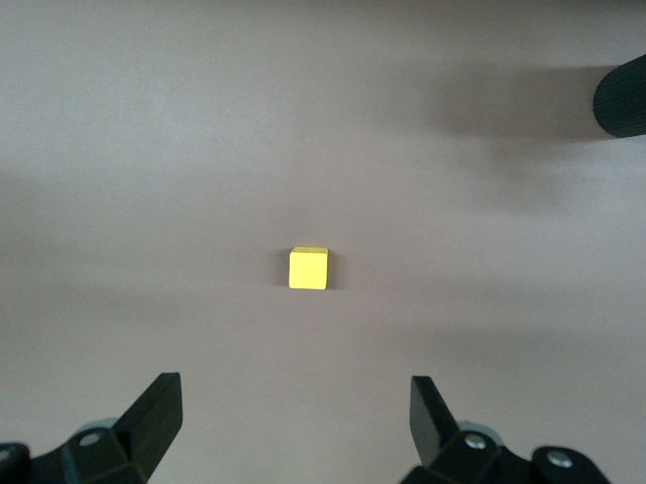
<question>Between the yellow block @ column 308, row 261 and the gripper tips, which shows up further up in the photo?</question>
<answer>The yellow block @ column 308, row 261</answer>
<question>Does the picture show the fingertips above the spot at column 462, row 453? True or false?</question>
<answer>True</answer>
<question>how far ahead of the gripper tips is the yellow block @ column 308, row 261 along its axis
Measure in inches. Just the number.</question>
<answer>13.9</answer>
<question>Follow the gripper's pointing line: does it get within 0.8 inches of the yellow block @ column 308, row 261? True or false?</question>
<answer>True</answer>
